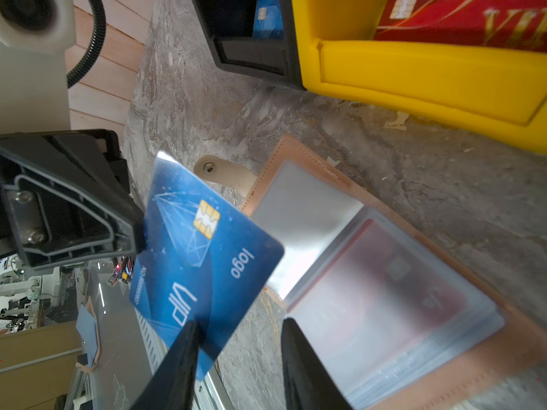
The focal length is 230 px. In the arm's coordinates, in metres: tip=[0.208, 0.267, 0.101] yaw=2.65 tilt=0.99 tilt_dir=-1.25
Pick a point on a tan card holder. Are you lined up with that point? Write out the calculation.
Tan card holder: at (470, 370)
Going straight down, the gripper lands at: (241, 333)
Offset right in the image ≈ 0.061 m
Offset up in the image ≈ -0.020 m
Image right, in the arm's axes = (cos(yaw), sin(yaw)) = (cos(2.65), sin(2.65)) = (-0.882, 0.472)
Image up, in the arm's axes = (-sin(yaw), cos(yaw)) = (-0.472, -0.882)
Move = offset right · image right + offset up · image up = 0.061 · (-0.882, 0.472) + (-0.020) · (-0.472, -0.882) = (-0.044, 0.046) m
Target = tip + move = (0.208, 0.267) + (-0.044, 0.046) = (0.164, 0.313) m
Distance to move = √((-0.044)² + 0.046²) = 0.064 m
Lined up (within 0.02 m)? 0.064 ≥ 0.02, so no
